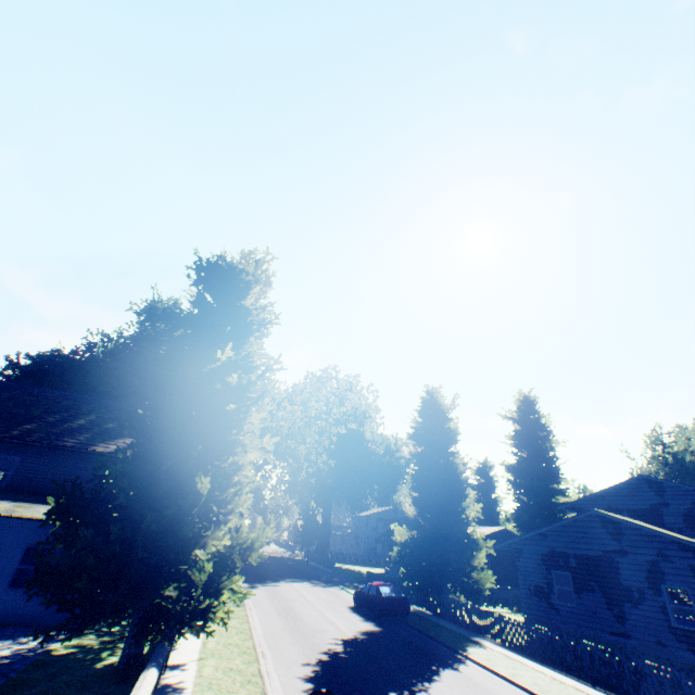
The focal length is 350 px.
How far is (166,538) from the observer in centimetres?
1021

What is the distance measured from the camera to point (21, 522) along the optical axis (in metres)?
14.1

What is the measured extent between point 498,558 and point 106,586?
41035 millimetres

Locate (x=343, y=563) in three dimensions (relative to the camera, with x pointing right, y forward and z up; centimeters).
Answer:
(-65, 5978, -3708)

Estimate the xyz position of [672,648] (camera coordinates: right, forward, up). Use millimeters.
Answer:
(14434, 15422, -13374)

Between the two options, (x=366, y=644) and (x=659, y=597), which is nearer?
(x=366, y=644)

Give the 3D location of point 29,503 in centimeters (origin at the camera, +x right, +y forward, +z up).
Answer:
(-1477, 1616, -725)

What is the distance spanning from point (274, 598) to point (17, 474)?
654 inches

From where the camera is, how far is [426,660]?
1383 centimetres

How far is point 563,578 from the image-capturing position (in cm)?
2383

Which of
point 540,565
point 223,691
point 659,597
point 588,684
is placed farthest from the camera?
point 540,565

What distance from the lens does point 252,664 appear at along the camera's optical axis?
444 inches

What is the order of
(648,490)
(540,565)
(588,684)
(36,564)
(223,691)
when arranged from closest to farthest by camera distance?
1. (223,691)
2. (36,564)
3. (588,684)
4. (540,565)
5. (648,490)

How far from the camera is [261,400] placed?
1390 centimetres

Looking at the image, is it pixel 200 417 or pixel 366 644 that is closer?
pixel 200 417

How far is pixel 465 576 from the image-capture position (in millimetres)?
23641

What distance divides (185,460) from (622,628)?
21.9 metres

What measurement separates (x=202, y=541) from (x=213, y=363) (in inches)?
235

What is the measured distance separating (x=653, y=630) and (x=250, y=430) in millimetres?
20629

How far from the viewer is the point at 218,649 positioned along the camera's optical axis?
1220 cm

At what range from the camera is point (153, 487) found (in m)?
11.0

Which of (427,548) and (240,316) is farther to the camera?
(427,548)

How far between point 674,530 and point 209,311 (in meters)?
32.6
